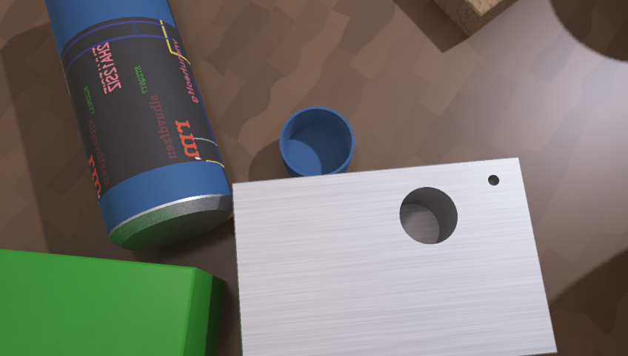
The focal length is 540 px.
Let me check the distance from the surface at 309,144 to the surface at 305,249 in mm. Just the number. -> 72
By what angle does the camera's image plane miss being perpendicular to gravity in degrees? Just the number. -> 15
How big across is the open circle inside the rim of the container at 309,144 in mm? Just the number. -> 31
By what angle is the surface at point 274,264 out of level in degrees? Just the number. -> 0
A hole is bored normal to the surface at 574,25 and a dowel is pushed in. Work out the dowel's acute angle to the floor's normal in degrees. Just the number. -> 0
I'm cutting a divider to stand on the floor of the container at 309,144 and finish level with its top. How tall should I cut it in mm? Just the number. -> 18
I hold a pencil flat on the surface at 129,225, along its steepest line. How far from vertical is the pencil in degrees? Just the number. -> 39
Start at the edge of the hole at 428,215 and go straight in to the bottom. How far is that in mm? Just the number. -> 31
